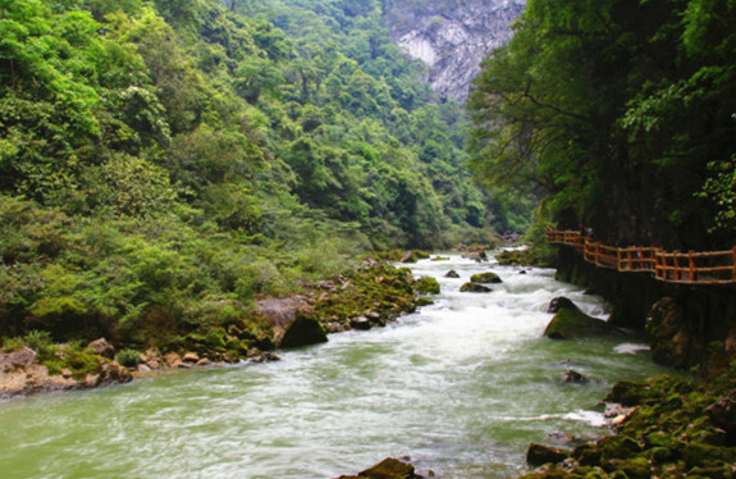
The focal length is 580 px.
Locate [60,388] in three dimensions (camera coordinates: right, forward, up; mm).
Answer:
(-5889, 10621, -2865)

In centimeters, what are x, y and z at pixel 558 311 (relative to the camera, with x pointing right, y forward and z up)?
(517, 1712, -197)

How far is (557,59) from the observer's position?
733 inches

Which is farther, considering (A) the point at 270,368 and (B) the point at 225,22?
(B) the point at 225,22

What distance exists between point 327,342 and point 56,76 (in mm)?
12661

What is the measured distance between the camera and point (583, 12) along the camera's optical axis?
1675cm

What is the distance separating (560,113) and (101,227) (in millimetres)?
14419

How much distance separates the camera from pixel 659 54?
1454 cm

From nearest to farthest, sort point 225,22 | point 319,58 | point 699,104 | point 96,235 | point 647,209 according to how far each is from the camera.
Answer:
point 699,104 → point 96,235 → point 647,209 → point 225,22 → point 319,58

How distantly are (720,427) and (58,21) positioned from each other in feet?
78.9

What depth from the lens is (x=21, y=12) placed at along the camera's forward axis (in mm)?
18851

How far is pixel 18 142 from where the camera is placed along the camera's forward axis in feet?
52.2

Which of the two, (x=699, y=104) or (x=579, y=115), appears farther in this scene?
(x=579, y=115)

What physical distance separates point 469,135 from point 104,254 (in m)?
21.3

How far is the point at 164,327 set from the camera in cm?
1395

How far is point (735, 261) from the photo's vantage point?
35.1 ft

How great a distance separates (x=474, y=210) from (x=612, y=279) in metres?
48.5

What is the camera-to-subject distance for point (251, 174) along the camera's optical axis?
28.8 metres

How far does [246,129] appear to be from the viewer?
32.8 metres

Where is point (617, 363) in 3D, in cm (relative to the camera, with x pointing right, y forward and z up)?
(521, 1338, -260)

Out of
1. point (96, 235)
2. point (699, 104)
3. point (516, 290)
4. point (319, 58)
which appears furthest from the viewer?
point (319, 58)

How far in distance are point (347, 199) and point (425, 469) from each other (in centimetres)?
3692

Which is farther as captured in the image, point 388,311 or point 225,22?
point 225,22
